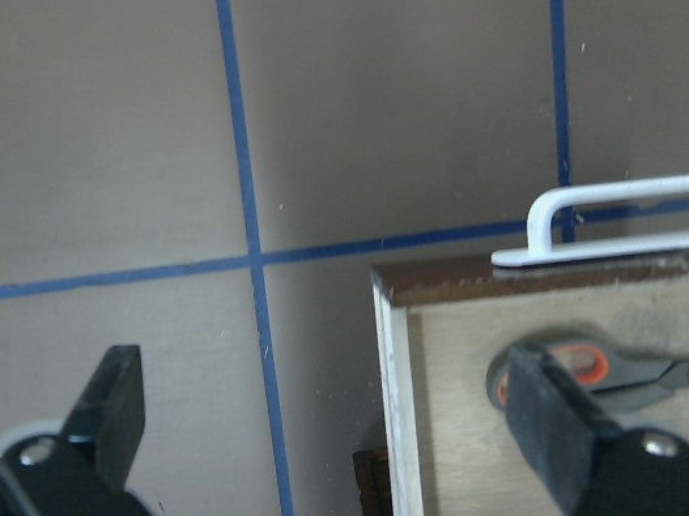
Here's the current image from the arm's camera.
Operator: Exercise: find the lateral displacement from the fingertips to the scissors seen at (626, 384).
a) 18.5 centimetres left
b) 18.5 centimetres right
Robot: b
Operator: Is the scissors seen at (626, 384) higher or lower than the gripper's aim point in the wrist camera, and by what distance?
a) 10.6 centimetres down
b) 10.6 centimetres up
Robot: a
